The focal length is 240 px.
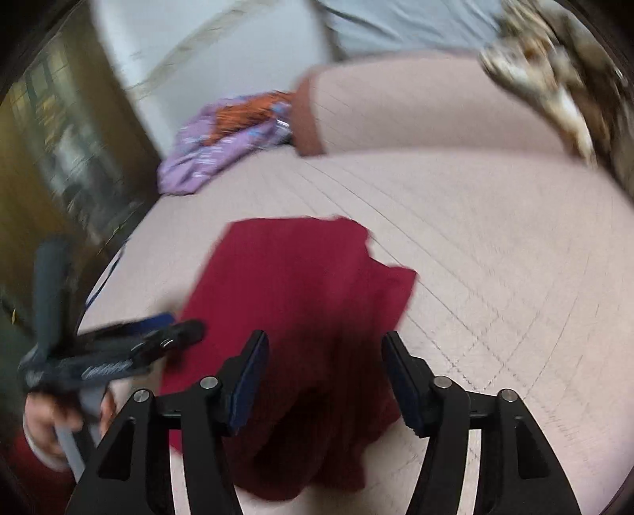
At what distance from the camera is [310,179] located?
43.8cm

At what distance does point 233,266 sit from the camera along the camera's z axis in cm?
22.2

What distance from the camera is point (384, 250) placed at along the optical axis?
0.888 feet

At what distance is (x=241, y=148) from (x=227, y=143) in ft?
0.145

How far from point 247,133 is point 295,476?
2.265 ft

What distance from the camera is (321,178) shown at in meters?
0.430

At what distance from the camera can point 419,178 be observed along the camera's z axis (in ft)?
1.141

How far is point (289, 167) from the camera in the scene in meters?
0.516

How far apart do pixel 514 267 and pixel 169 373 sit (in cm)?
35.2

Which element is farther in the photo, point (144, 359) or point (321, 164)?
point (321, 164)

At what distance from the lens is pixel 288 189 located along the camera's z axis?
0.437 meters

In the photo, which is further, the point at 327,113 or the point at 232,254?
the point at 327,113

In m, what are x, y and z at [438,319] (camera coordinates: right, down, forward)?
(0.106, 0.044, 0.200)

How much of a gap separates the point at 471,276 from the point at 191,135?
88.2 cm

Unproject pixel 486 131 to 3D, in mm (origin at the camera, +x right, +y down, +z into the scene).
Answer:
(348, -296, 364)

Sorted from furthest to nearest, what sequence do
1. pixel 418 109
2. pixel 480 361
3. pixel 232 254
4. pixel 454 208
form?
pixel 418 109 → pixel 454 208 → pixel 232 254 → pixel 480 361

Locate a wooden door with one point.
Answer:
(59, 138)

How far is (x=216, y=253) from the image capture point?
24.1 cm
